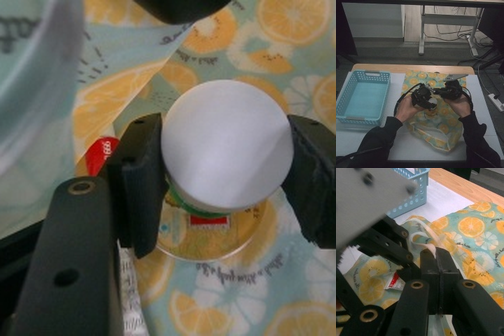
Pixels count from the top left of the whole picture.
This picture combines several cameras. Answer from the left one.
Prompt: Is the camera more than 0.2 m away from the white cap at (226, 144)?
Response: no

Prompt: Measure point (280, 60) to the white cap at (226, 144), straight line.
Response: 0.152 m

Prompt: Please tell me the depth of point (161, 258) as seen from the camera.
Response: 0.168 m

